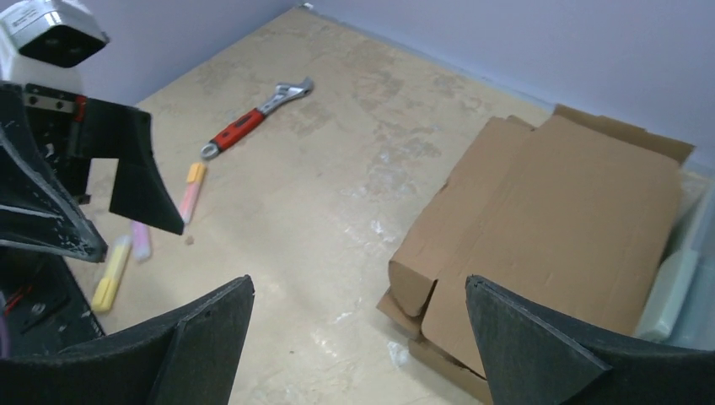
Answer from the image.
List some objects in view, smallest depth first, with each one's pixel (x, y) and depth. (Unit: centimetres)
- clear plastic container: [681, 298], 28.4 cm
- brown cardboard box: [573, 214], 41.6 cm
- yellow marker: [104, 294], 50.6 cm
- red adjustable wrench: [284, 93], 70.8 cm

